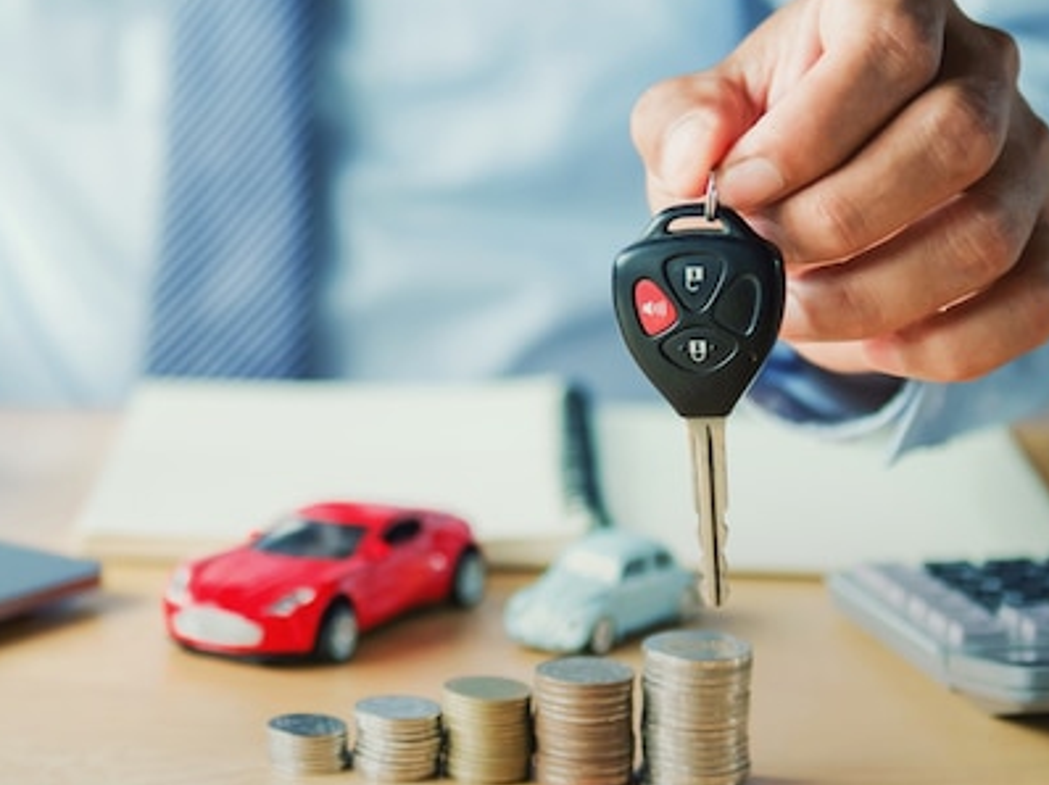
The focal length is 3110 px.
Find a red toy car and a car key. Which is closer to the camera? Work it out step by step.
Red toy car: pixel (322, 580), depth ~ 68.2 cm
Car key: pixel (699, 338), depth ~ 58.0 cm
Depths: 58.0 < 68.2
Answer: car key
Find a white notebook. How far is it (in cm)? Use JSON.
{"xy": [552, 472], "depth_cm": 81.4}
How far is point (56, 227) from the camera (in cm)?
106.3
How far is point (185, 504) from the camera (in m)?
0.80
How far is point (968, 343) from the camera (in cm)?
65.9
